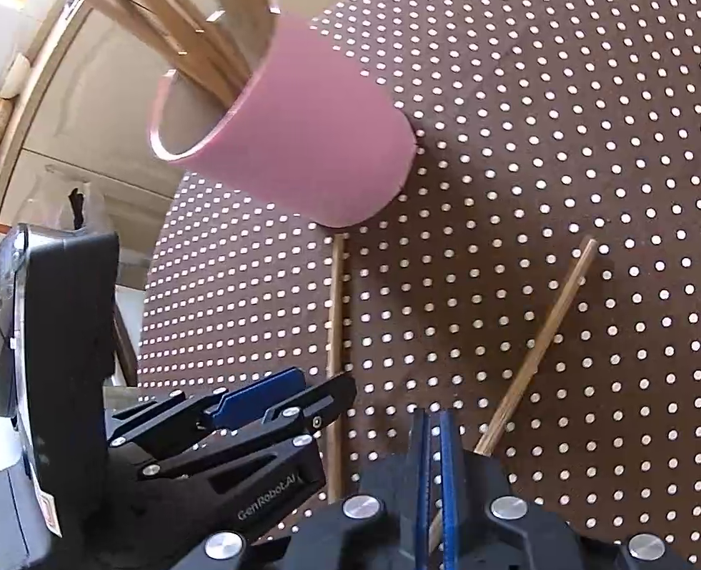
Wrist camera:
What's the z-distance of the point at (186, 103) from the camera? Answer in centimeters. Answer in JSON.
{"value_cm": 18.8}
Check whether the distance from the camera to the point at (394, 109) is below 12 cm. Answer in JSON.
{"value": false}
For this image, determine the depth of the point at (291, 310). Answer in centimeters. Answer in JSON.
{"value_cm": 26.6}
distance camera the point at (174, 103)
Answer in centimeters. Answer in JSON.
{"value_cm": 18.5}
distance camera the point at (561, 348)
Answer in centimeters. Answer in JSON.
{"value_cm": 17.5}
Report the point-to-point distance between the point at (394, 109) and the point at (561, 348). Answer in centimeters. Answer in JSON.
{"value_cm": 14.7}
Work out how far the point at (194, 99) is from the camera's viewpoint. Answer in centimeters. Answer in JSON.
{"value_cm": 19.1}
